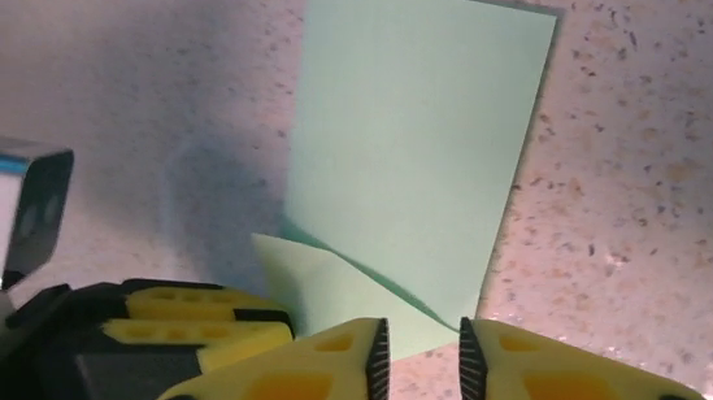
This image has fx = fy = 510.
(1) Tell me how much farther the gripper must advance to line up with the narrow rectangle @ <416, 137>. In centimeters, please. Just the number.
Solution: 7.9
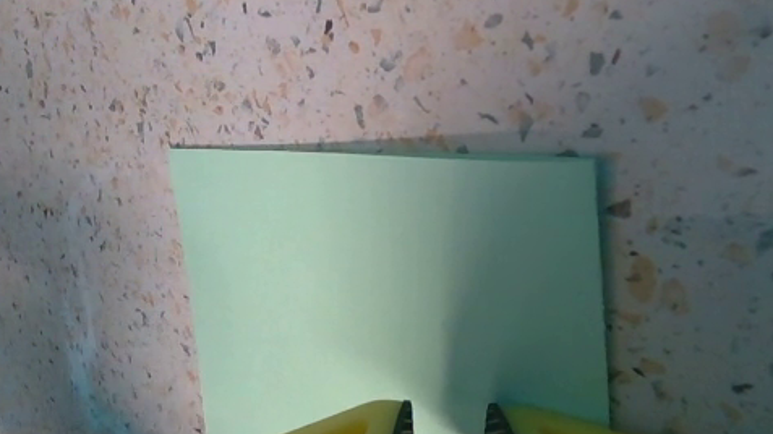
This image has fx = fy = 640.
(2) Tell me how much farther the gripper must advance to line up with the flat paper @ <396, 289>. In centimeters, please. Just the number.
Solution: 1.5
